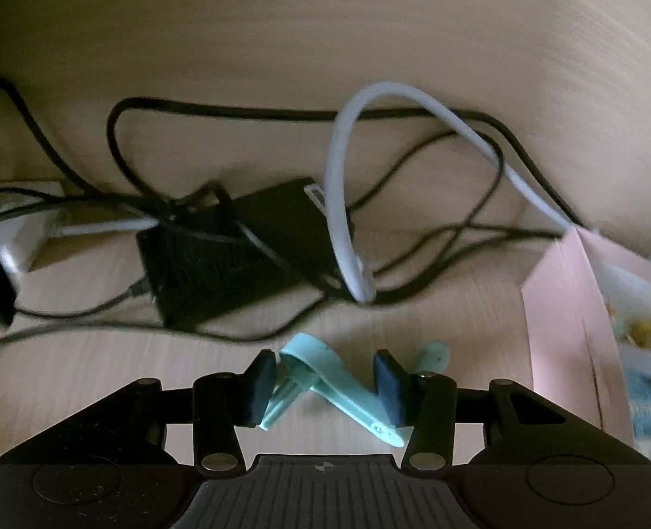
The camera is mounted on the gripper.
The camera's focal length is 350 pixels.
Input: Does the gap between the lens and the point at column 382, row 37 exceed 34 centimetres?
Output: no
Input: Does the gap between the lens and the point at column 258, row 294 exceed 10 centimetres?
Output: yes
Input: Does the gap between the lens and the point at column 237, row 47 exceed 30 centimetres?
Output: no
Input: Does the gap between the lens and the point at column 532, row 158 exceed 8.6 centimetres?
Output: yes
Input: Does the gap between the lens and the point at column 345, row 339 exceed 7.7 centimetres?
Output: yes
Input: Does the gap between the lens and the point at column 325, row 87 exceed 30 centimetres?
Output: no
